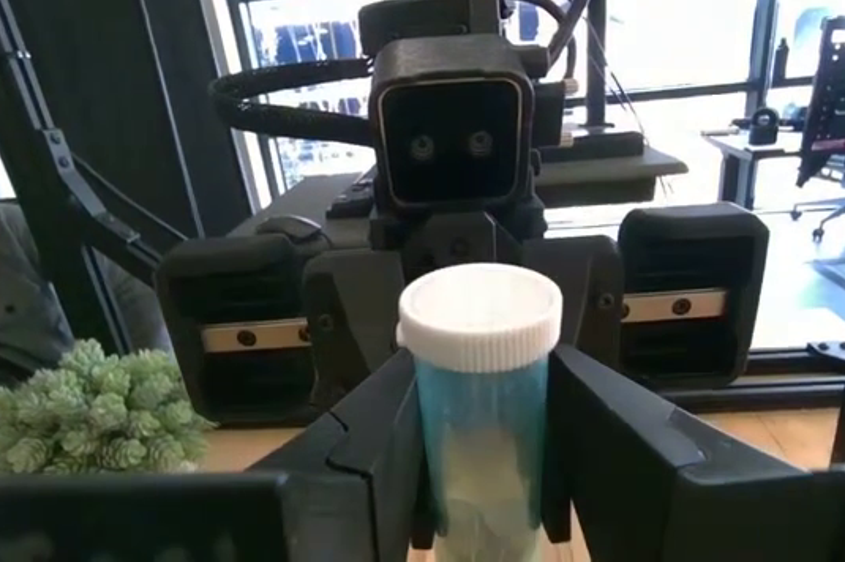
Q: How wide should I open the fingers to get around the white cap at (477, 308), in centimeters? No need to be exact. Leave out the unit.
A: 3
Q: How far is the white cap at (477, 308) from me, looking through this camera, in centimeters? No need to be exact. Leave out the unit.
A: 9
